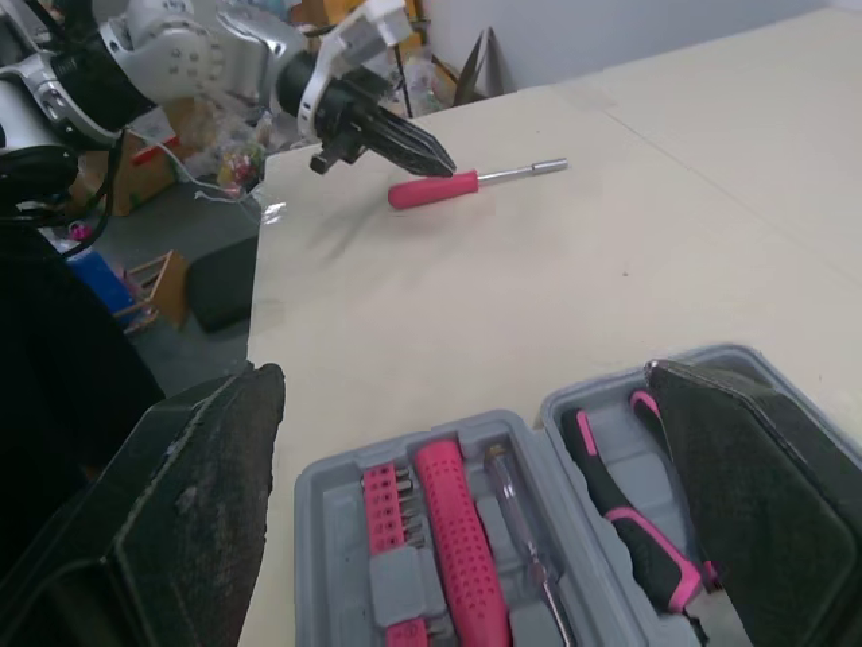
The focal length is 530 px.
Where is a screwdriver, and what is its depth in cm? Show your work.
Position in the image: (445, 188)
Edge pixels: (387, 199), (563, 159)
Size in pixels = sqrt((563 - 387)^2 + (199 - 159)^2) = 180 px
Physical size: about 17.1 cm
Depth = focal length * physical size / size in pixels = 530 * 17.1 / 180 = 50.4 cm
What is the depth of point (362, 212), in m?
0.51
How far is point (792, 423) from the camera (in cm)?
6.7
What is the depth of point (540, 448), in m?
0.25
